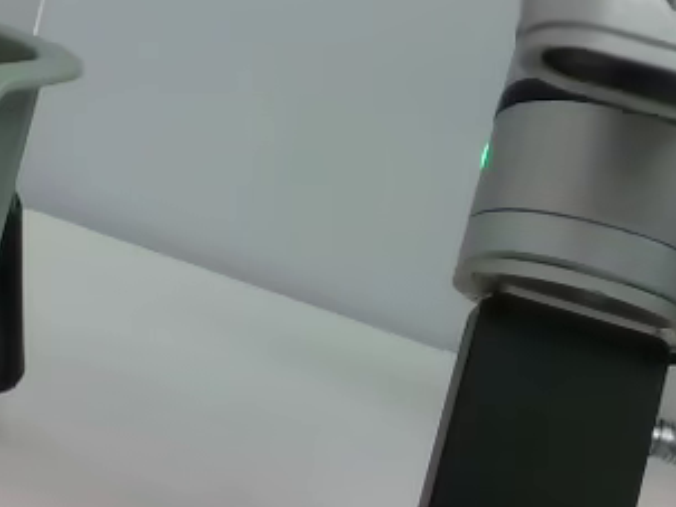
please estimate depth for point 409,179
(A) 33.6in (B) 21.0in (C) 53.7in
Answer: A
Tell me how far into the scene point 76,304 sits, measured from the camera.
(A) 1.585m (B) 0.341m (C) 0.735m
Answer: C
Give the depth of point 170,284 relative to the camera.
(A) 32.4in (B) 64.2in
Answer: A
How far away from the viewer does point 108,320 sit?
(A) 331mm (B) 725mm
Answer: B
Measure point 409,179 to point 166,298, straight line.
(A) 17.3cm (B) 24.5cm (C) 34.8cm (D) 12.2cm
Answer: A
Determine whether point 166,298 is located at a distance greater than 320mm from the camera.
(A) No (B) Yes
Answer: B
